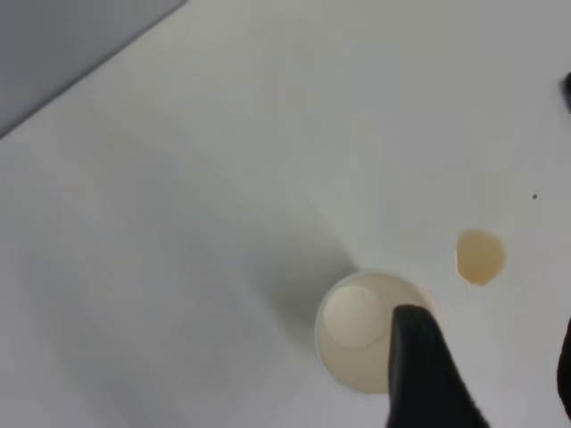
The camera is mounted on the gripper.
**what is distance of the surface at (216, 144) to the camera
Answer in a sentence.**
Its depth is about 52.4 centimetres.

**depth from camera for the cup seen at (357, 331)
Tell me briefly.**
About 51.6 centimetres.

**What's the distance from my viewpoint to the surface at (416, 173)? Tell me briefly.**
Roughly 52.8 centimetres.

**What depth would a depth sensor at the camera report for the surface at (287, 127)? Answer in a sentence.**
It's about 52.8 centimetres away.

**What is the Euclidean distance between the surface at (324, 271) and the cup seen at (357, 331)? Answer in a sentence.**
It comes to 6.4 centimetres.

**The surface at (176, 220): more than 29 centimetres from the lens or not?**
Yes

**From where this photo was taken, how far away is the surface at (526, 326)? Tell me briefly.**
About 52.1 centimetres.

